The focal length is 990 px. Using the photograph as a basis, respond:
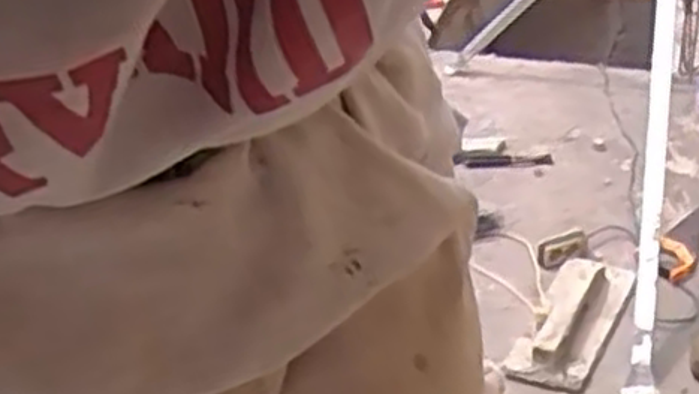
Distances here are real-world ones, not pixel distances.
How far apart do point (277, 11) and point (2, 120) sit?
78 millimetres

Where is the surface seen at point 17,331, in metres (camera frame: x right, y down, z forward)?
(-0.149, 0.063, 0.474)

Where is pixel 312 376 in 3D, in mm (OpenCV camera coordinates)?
(-23, 113, 624)

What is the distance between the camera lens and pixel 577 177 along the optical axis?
2.322 meters

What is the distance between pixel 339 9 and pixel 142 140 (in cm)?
9.6

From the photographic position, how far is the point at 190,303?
1.616 feet

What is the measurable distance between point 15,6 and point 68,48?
0.014 metres

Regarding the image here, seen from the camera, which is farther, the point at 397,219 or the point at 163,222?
the point at 397,219

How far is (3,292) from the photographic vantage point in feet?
1.563

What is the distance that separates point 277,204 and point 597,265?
1627 mm

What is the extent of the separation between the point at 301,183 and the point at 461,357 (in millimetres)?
225

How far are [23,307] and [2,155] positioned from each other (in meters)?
0.201

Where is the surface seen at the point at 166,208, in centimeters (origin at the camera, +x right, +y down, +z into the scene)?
(-8.1, 0.7, 47.0)

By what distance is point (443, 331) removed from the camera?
0.645 m

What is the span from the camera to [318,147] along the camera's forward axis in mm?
501

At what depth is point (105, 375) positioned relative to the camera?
0.489 meters

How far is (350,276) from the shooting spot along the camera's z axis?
0.523 m

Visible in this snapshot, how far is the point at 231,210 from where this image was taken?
48.3 centimetres

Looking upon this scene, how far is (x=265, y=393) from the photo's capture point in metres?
0.603
